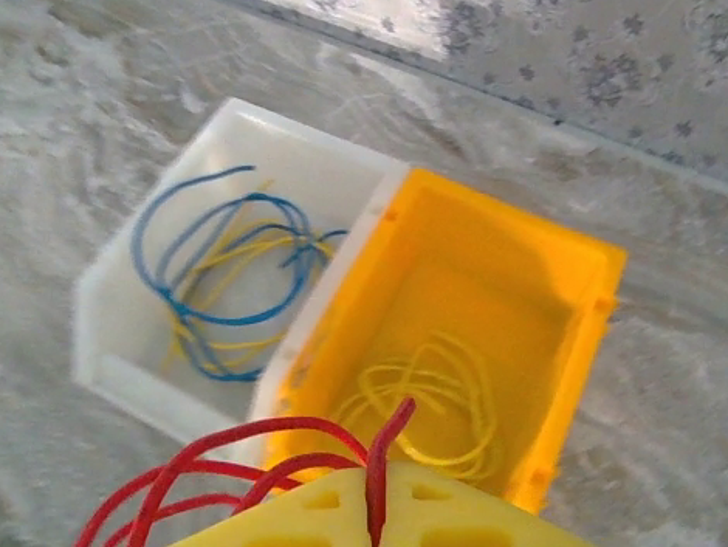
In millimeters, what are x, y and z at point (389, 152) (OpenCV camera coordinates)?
(18, -87, 434)

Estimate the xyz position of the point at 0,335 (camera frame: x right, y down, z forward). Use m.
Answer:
(-0.232, 0.039, 0.384)

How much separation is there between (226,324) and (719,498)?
0.938 feet

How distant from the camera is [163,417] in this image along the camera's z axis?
0.318m

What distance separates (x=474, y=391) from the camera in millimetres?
330

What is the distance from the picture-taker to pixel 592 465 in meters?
0.329

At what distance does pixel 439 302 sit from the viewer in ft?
1.220

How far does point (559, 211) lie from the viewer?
0.404 m

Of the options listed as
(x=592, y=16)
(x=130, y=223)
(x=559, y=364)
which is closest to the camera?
(x=559, y=364)

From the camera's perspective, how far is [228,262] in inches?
15.20

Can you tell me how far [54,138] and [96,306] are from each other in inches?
8.32

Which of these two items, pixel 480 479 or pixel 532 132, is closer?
pixel 480 479

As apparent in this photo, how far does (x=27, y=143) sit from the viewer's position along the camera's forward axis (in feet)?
1.502

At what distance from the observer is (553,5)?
1.275ft

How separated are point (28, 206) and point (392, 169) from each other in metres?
0.274

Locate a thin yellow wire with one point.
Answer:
[436,392]

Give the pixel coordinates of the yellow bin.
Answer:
(575, 315)

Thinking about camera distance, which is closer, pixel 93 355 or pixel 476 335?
pixel 93 355

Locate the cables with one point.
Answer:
(202, 493)

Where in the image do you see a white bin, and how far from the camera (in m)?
(118, 346), 0.335 m

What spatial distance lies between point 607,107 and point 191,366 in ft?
1.100
